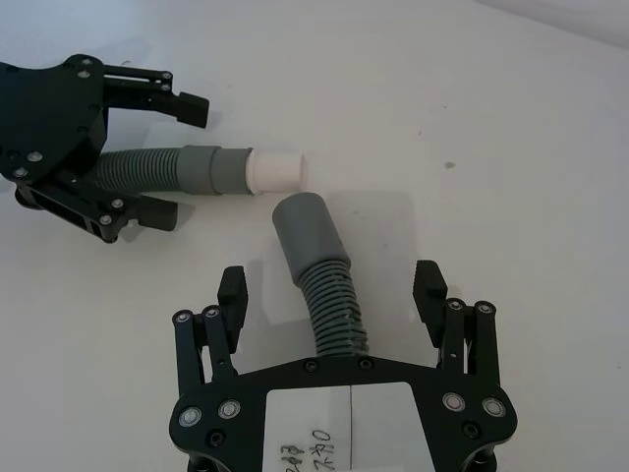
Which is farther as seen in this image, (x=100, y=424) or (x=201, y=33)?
(x=201, y=33)

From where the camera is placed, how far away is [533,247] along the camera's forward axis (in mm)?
172

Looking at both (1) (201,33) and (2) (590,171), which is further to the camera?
(1) (201,33)

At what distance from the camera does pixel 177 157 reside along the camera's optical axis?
0.187 metres

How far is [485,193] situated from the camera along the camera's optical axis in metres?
0.188

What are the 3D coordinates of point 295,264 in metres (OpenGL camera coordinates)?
(-0.008, -0.011, -0.150)

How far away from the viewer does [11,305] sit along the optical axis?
189 millimetres

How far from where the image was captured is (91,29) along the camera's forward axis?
0.958ft

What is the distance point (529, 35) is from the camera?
0.238 meters

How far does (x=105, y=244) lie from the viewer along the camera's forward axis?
200 mm

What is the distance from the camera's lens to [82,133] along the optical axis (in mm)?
173

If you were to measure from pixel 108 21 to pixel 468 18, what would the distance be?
0.264 meters

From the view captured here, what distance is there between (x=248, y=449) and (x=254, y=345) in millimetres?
74

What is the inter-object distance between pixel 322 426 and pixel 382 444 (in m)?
0.015

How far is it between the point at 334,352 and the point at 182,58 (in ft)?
0.739

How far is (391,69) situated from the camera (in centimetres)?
23.5

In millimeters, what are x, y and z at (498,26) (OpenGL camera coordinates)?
(117, 135, -245)

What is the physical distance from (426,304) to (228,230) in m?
0.101

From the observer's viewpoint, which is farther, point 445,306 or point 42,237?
point 42,237

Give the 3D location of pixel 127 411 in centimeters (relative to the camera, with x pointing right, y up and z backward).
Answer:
(-7.9, -7.3, -16.0)

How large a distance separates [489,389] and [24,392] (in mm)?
189
